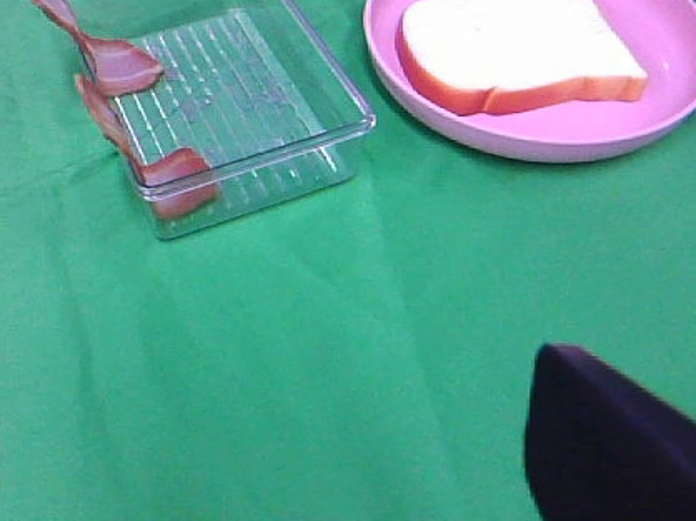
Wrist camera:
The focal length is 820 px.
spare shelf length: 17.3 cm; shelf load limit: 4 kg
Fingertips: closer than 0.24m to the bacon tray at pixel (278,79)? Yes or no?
No

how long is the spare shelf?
the spare shelf is 17.3 cm long.

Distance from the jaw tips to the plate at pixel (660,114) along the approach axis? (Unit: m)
0.366m

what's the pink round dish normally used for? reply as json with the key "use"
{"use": "serving or holding food"}

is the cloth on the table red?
no, it's green

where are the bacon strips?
hanging over the edge of the clear tray

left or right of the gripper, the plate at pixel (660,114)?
Right

